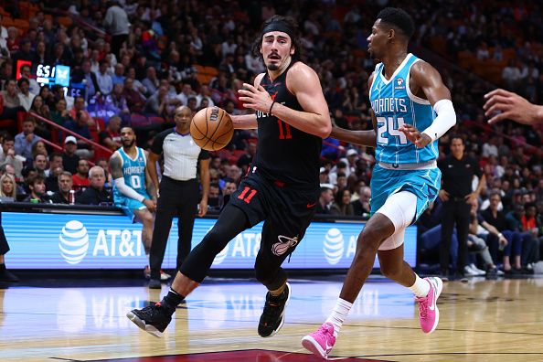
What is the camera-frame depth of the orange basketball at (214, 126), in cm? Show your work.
Edge pixels: (211, 106), (211, 151)
True size across the line of sight ~ 29.3 cm
Apparent size = 151 - 106 = 45 px
Focal length ~ 880 px
Depth = focal length * true size / apparent size = 880 * 29.3 / 45 = 573.0 cm
